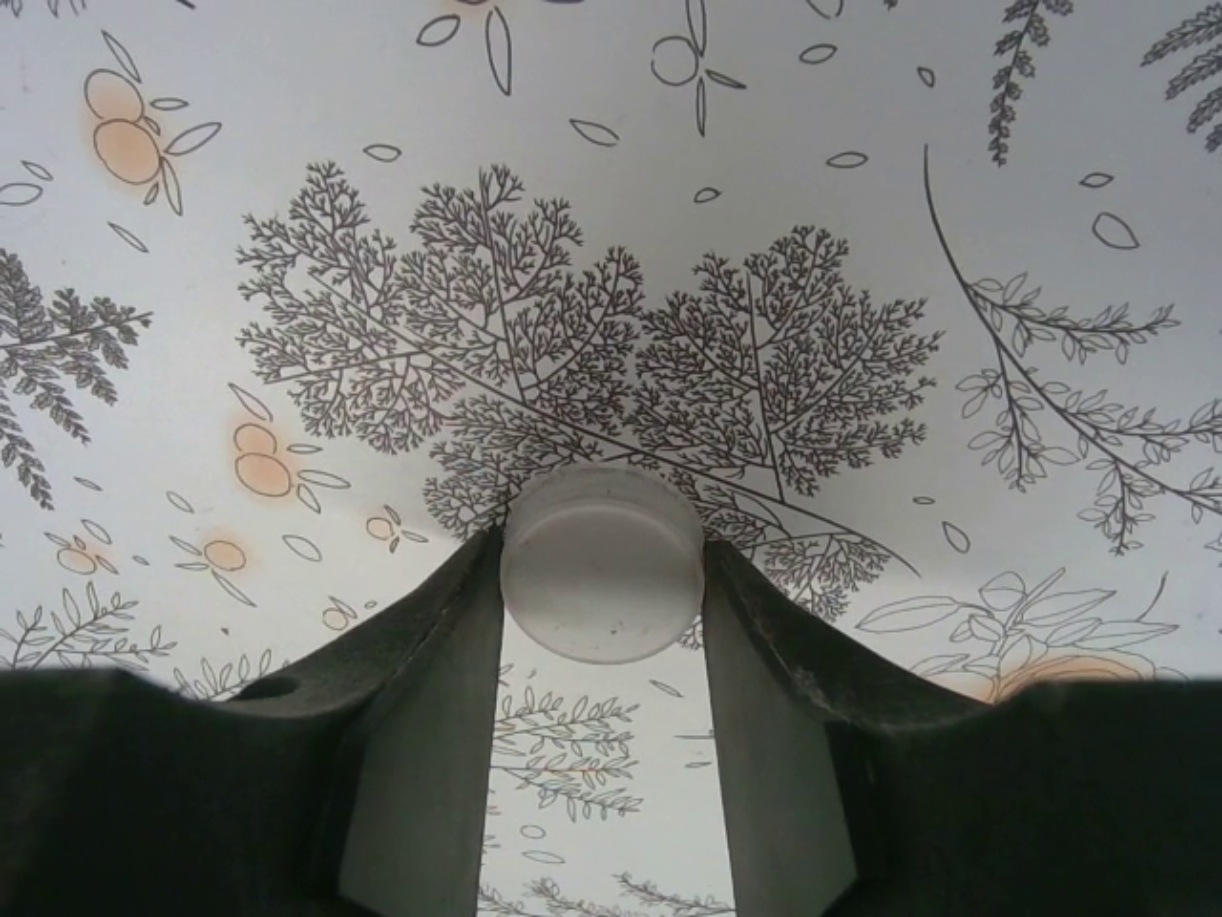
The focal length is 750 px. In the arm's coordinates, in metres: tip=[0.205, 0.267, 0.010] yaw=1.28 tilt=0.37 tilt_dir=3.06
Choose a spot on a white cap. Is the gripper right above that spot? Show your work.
White cap: pixel (604, 560)
Where the gripper would land: (605, 552)
Gap right in the image ≈ 0.001 m
Gap up in the image ≈ 0.007 m
Image right, in the arm's axes = (cos(yaw), sin(yaw)) = (cos(1.28), sin(1.28)) = (0.287, 0.958)
Image up, in the arm's axes = (-sin(yaw), cos(yaw)) = (-0.958, 0.287)
Move = gap right × image right + gap up × image up = 0.001 × (0.287, 0.958) + 0.007 × (-0.958, 0.287) = (-0.006, 0.003) m
Goal = tip + move = (0.205, 0.267) + (-0.006, 0.003) = (0.199, 0.270) m
Length of the move = √((-0.006)² + 0.003²) = 0.007 m
Lined up (within 0.02 m)? 0.007 < 0.02, so yes
